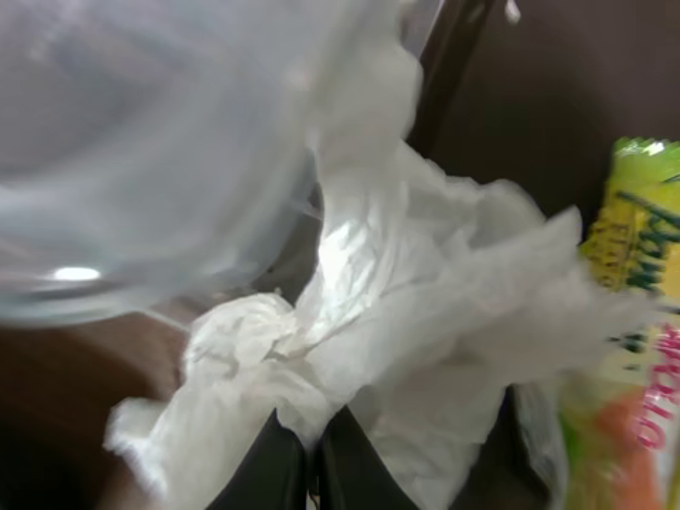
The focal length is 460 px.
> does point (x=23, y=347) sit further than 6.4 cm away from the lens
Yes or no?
Yes.
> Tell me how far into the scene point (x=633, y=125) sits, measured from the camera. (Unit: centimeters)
15 cm.
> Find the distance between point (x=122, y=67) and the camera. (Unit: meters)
0.13 m.
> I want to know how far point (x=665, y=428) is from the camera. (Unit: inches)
4 in.
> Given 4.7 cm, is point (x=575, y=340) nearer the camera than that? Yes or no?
No.
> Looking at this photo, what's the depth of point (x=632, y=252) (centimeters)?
12 cm.
